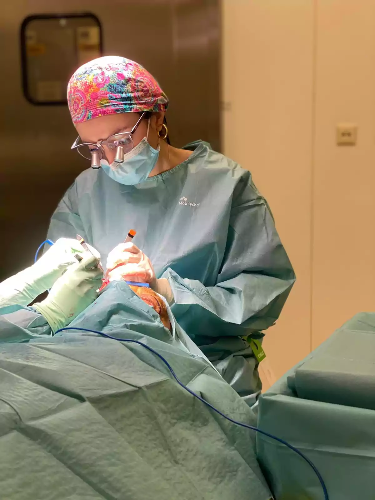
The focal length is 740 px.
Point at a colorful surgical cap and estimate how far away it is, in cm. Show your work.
Position in the image: (112, 89)
Opposite edges: (67, 91), (159, 87)
Size in the image = sqrt((159 - 67)^2 + (91 - 87)^2) = 92 px
Real size: about 20.9 cm
Depth = focal length * real size / size in the image = 740 * 20.9 / 92 = 168.1 cm
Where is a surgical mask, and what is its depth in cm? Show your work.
Position in the image: (133, 163)
Opposite edges: (111, 178), (159, 145)
Size in the image = sqrt((159 - 111)^2 + (178 - 145)^2) = 58 px
Real size: about 13.7 cm
Depth = focal length * real size / size in the image = 740 * 13.7 / 58 = 174.8 cm
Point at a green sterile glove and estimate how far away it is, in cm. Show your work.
Position in the image: (72, 293)
Opposite edges: (48, 321), (98, 258)
Size in the image = sqrt((98 - 48)^2 + (321 - 258)^2) = 80 px
Real size: about 16.2 cm
Depth = focal length * real size / size in the image = 740 * 16.2 / 80 = 149.8 cm
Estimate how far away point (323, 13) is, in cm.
223.2
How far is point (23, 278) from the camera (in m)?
1.553
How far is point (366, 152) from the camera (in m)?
2.307
